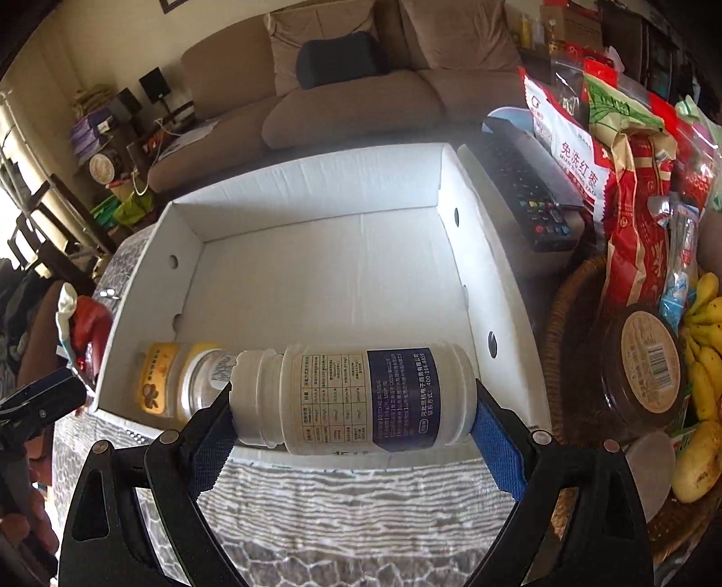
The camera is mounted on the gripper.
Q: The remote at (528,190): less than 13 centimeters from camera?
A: No.
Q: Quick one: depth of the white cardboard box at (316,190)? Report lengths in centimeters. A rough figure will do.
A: 33
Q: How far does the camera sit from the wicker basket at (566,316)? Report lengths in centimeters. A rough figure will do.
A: 18
